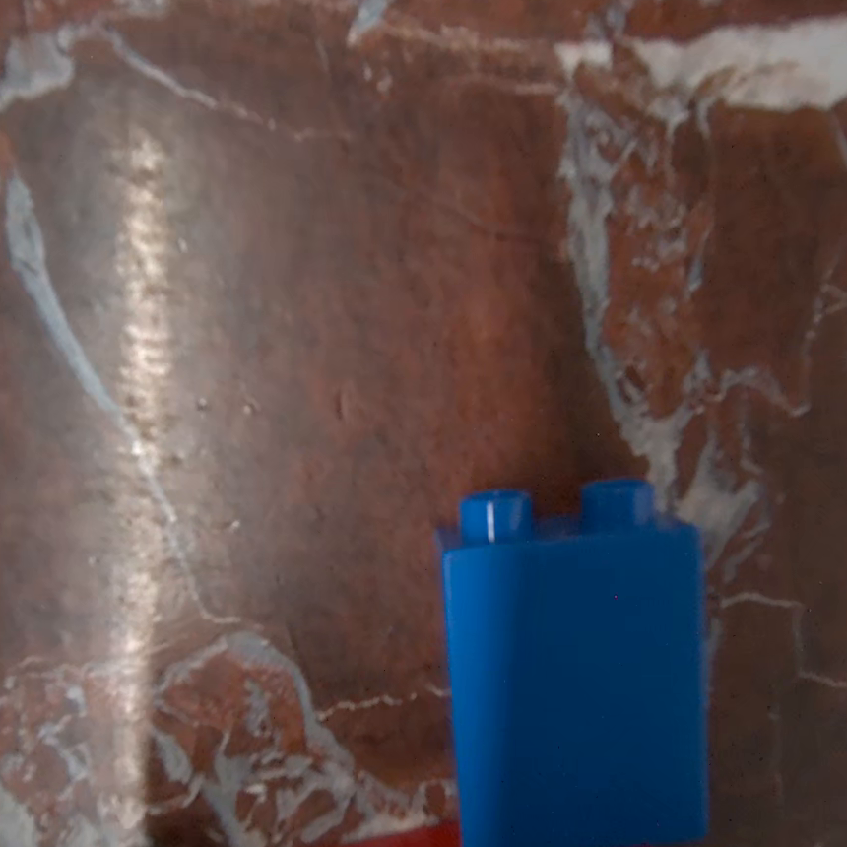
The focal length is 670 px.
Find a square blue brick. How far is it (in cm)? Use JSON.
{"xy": [573, 598], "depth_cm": 8.1}
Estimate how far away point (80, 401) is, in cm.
8.8
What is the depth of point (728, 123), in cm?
8.9
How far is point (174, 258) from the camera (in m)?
0.087
